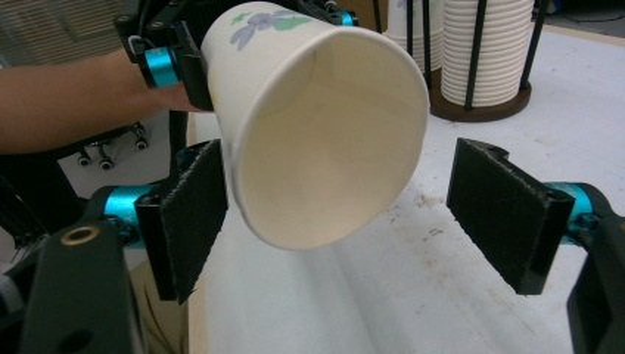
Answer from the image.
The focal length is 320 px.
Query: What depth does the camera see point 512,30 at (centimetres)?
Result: 27.2
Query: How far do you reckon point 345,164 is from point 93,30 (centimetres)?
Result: 223.5
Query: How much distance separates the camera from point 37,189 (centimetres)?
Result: 38.2
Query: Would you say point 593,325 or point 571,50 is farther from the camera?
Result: point 571,50
